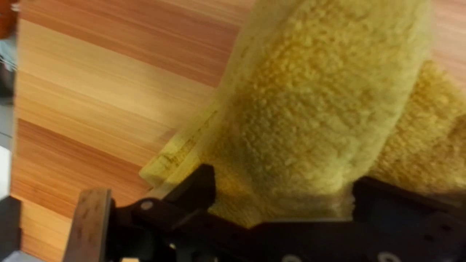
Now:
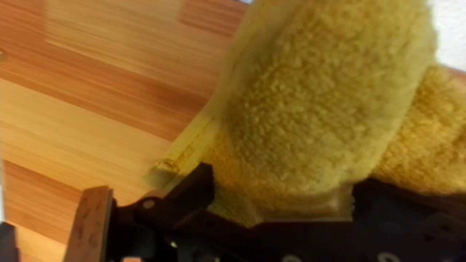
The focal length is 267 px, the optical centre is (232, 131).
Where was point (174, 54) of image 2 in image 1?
out of view
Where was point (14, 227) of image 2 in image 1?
[19, 203]
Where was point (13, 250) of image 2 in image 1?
[16, 231]
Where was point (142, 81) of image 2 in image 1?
[187, 14]
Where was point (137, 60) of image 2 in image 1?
out of view
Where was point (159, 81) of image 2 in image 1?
[206, 13]
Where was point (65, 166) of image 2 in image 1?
[88, 122]
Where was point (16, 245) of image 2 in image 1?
[20, 225]
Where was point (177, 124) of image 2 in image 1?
[222, 64]
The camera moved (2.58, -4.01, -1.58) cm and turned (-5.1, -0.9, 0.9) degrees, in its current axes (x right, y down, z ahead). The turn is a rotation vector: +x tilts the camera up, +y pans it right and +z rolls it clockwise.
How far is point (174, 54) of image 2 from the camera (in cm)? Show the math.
Match in image 1: out of view, so can't triangulate
Depth by eye ~ 12.8 cm
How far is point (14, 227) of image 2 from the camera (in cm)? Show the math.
Match in image 1: (19, 203)
Lens distortion: small
With the camera's turn undone = (19, 203) rotated by (5.1, 0.9, -0.9) degrees = (31, 181)
Parallax in y = 181 - 227 = -46 px
Pixels from centre = 181 - 131 = 50 px
Depth = (focal length * move down - pixels from centre * move ahead) / parallax = (267 * (-4.01) - 50 * (-1.58)) / (-46) = (-1070.67 - (-79)) / (-46) = -991.67 / (-46) = 21.6 cm
